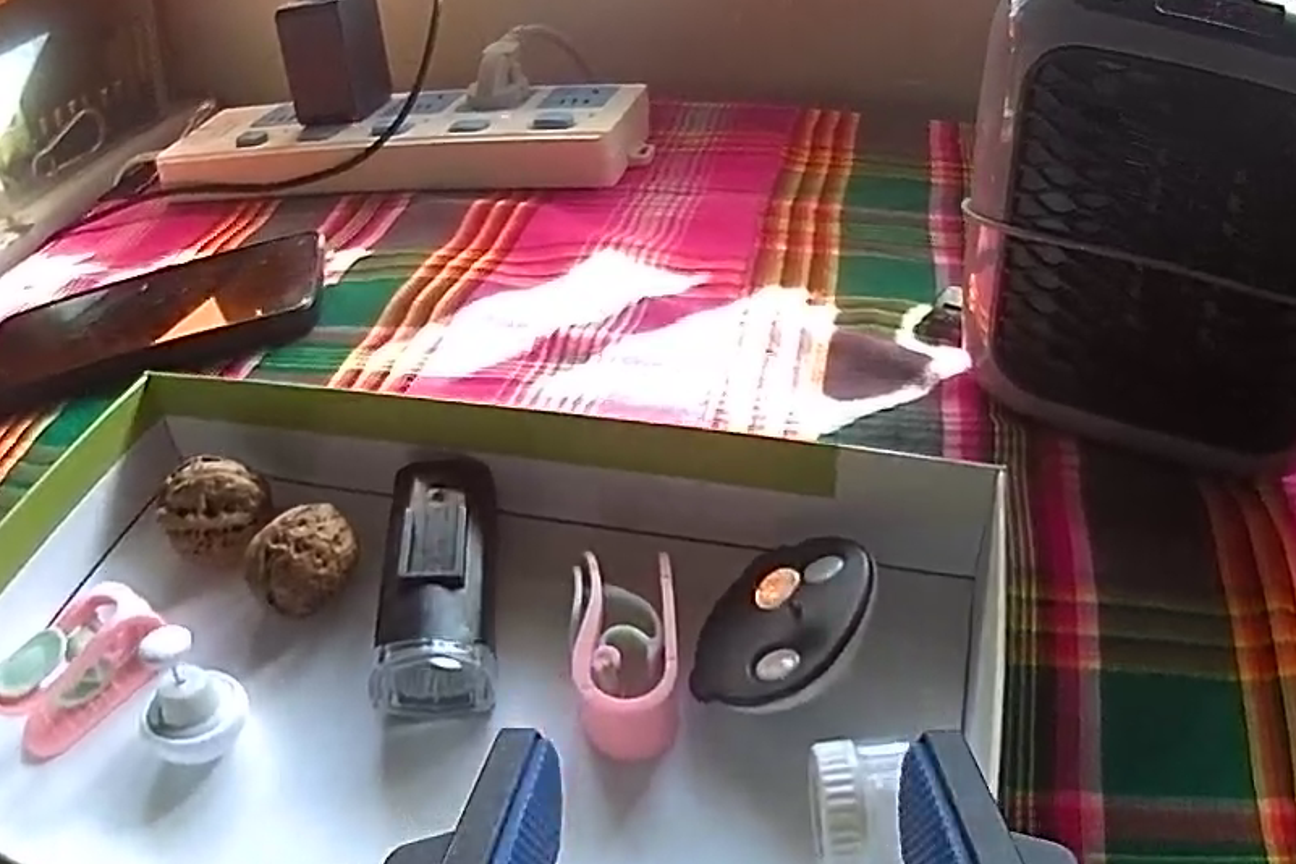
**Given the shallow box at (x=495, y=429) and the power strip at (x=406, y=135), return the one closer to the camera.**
the shallow box

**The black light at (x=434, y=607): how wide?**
approx. 2.5 cm

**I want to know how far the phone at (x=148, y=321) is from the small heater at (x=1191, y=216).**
approx. 35.0 cm

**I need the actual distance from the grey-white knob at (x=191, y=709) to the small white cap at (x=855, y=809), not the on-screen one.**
approx. 13.8 cm

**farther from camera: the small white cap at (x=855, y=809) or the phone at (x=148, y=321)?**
the phone

